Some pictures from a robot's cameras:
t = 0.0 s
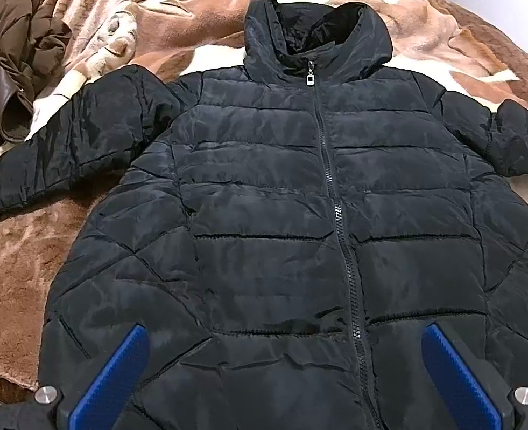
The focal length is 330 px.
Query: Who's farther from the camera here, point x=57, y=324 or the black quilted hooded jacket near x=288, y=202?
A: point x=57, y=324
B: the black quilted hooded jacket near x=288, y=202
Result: B
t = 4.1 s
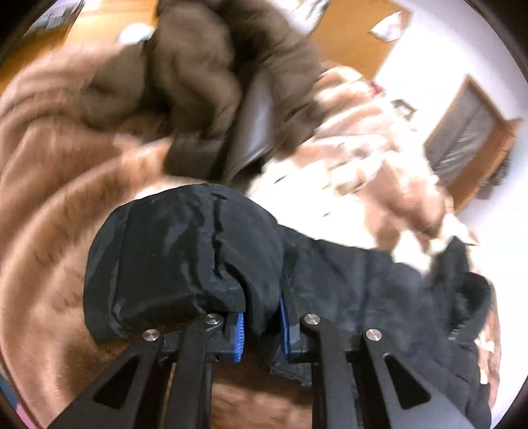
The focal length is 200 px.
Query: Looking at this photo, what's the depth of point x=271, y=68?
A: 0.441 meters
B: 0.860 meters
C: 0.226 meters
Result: C
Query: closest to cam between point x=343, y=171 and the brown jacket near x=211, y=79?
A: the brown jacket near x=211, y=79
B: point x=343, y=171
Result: A
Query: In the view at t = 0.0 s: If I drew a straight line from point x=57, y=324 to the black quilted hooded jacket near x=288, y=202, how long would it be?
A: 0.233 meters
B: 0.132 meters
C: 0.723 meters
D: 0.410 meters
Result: A
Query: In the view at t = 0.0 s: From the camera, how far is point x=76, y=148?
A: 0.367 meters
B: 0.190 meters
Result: A
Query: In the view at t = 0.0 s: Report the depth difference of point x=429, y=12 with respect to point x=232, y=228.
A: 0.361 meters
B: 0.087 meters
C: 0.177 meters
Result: A
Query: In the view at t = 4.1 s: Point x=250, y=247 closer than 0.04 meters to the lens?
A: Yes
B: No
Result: B
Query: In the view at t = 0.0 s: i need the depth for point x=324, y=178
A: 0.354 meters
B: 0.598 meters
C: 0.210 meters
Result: A
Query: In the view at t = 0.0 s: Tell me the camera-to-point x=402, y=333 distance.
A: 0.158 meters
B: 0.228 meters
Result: B
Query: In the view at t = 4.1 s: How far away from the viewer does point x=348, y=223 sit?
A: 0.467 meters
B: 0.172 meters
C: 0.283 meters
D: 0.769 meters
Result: C
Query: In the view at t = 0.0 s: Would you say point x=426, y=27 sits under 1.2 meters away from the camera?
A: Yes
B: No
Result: A
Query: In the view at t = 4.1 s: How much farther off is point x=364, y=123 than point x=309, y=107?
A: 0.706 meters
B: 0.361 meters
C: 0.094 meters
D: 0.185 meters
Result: C
